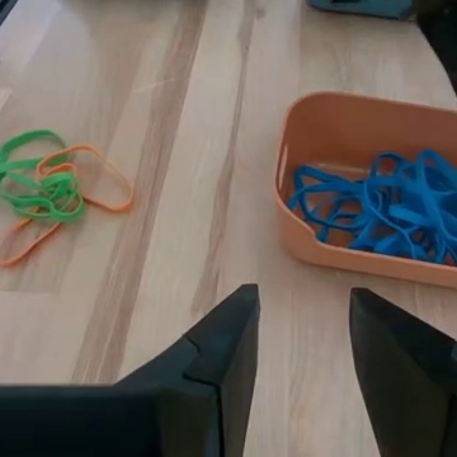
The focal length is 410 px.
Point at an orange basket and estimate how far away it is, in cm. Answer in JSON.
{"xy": [344, 127], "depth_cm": 27.6}
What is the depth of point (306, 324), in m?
0.243
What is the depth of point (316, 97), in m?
0.258
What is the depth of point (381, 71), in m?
0.368
